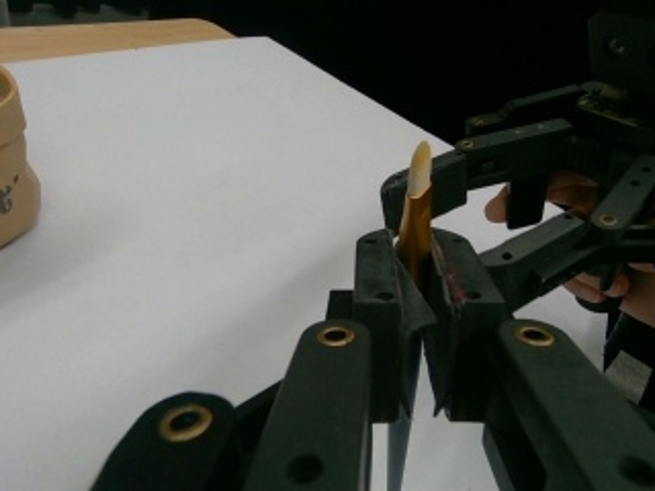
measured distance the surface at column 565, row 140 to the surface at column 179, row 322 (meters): 0.21
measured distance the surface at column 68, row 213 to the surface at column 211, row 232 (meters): 0.08
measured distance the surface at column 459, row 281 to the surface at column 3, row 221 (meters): 0.23
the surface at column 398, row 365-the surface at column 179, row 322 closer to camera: surface at column 398, row 365
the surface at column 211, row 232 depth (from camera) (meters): 0.29
